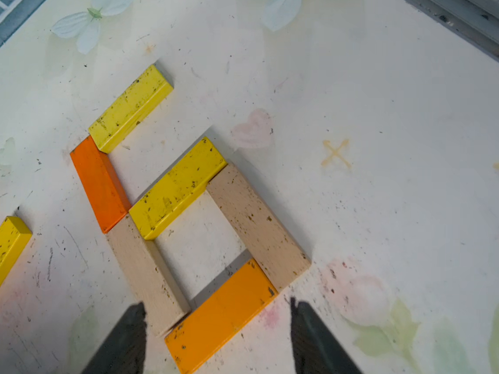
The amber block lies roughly 5.2 inches from the fingertips.
